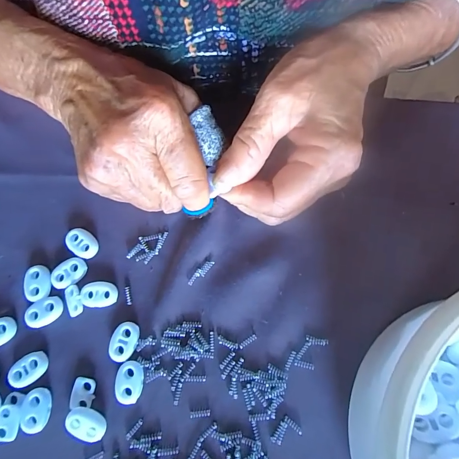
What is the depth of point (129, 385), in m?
0.18
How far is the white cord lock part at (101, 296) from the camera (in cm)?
19.4
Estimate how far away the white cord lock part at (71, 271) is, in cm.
19.6
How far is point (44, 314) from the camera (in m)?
0.19
